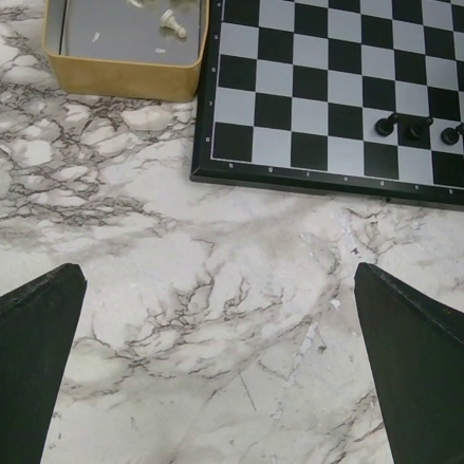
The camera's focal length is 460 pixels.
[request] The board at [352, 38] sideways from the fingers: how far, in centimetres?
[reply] It's 11.1 centimetres right.
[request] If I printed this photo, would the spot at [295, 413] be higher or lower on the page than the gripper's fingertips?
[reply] In the photo, the spot at [295, 413] appears lower than the gripper's fingertips.
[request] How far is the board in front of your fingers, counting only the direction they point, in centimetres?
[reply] 30.5 centimetres in the pointing direction.
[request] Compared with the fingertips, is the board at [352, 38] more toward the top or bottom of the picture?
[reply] The board at [352, 38] is nearer the top of the picture than the fingertips.
